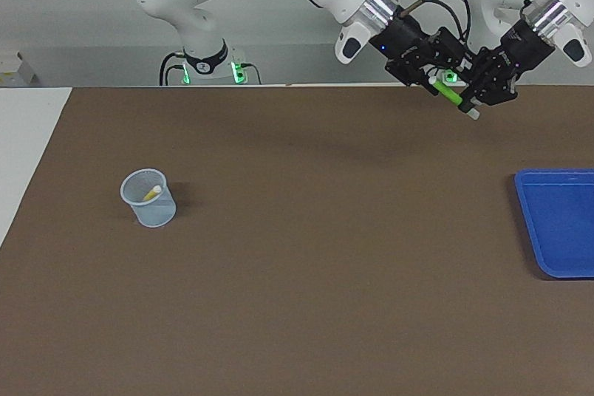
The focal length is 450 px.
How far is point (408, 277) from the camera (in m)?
0.93
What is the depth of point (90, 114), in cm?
116.4
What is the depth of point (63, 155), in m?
1.08
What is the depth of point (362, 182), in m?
1.06
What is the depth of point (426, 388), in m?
0.81
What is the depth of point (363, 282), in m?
0.92
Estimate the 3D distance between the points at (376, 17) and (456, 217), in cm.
51.2
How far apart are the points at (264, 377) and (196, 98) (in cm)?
73.4
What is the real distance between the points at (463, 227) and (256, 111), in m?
0.60
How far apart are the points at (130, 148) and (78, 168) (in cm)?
12.2
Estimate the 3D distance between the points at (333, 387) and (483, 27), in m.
0.97
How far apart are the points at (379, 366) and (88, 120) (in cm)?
92.3
